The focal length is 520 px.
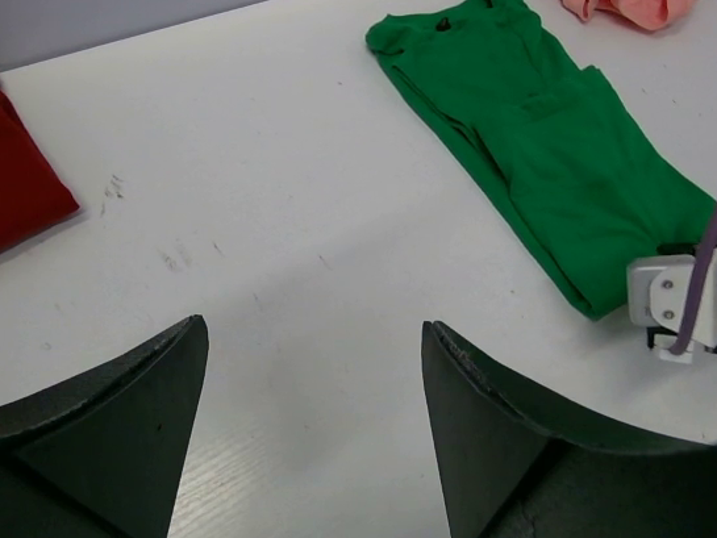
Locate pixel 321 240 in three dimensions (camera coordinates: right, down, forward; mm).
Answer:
(-31, -24, 434)

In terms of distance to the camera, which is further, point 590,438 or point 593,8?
point 593,8

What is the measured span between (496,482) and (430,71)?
20.10 inches

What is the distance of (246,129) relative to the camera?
1.561 ft

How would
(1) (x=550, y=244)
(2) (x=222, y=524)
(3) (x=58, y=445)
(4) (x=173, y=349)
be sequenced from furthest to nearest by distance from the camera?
(1) (x=550, y=244)
(2) (x=222, y=524)
(4) (x=173, y=349)
(3) (x=58, y=445)

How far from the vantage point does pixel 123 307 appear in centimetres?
37.8

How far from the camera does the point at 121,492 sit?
0.290 feet

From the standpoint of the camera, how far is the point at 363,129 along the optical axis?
500 millimetres

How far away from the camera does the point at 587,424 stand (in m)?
0.078

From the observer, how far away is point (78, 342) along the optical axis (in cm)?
36.1

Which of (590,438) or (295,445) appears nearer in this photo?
(590,438)

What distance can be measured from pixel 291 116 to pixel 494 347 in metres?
0.282

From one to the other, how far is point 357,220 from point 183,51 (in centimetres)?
25.6

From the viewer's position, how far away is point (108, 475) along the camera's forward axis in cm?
8.4

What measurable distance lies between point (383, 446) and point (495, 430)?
29.7 centimetres

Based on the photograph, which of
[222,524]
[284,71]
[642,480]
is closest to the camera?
[642,480]

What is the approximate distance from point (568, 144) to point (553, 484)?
497mm

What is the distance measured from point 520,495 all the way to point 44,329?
382 millimetres

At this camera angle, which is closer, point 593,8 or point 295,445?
point 295,445

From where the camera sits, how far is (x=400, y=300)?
0.420 meters

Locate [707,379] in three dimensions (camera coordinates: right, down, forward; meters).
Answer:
(0.286, 0.091, 0.434)

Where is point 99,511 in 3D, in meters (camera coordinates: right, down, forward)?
(-0.042, 0.039, 0.080)

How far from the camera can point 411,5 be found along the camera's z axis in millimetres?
601
